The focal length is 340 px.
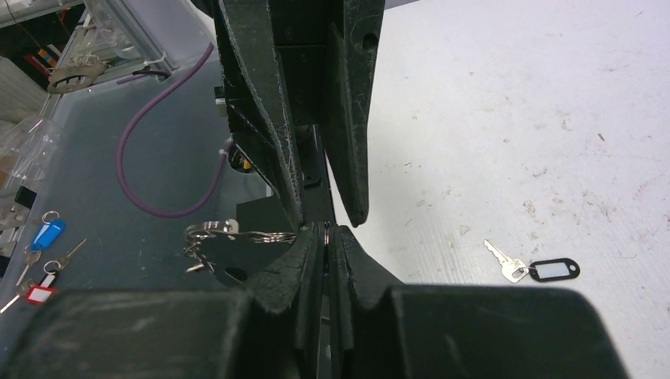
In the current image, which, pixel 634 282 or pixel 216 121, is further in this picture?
pixel 216 121

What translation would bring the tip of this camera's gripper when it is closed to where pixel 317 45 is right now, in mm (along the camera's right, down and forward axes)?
(-5, -91, 24)

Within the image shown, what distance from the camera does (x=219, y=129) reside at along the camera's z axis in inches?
22.65

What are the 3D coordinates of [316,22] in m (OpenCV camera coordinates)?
(-0.008, -0.081, 0.165)

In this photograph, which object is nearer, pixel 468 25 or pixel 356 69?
pixel 356 69

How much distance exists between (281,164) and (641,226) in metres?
0.410

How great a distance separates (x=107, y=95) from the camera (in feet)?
2.304

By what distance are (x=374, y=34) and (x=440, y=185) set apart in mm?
313

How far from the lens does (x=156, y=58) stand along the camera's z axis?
0.673 metres

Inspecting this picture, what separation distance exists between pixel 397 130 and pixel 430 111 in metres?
0.059

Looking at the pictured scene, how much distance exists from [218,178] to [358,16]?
1.372 feet

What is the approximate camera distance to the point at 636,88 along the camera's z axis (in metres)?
0.449

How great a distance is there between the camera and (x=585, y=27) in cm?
52.6

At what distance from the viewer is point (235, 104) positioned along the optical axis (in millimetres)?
179

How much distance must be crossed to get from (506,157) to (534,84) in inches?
5.46

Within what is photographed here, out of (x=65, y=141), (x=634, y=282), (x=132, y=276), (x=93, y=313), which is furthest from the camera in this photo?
(x=65, y=141)

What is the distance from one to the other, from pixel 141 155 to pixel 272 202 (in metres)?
0.282

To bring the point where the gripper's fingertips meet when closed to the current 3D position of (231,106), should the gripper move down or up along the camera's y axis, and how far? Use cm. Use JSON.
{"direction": "up", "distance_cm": 6.2}

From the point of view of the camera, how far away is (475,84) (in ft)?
1.676

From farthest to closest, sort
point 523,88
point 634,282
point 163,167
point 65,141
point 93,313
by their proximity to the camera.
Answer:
1. point 65,141
2. point 163,167
3. point 523,88
4. point 634,282
5. point 93,313

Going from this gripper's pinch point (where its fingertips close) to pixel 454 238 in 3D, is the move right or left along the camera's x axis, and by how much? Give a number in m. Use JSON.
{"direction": "right", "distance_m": 0.143}

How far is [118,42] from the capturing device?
735 mm

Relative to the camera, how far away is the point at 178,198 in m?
0.514

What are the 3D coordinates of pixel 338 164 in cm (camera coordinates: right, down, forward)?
(0.3, -1.2, 17.0)

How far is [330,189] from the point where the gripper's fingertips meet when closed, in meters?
0.316

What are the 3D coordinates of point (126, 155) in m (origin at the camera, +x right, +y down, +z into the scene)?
(-0.358, -0.059, 0.592)

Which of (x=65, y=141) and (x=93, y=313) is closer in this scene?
(x=93, y=313)
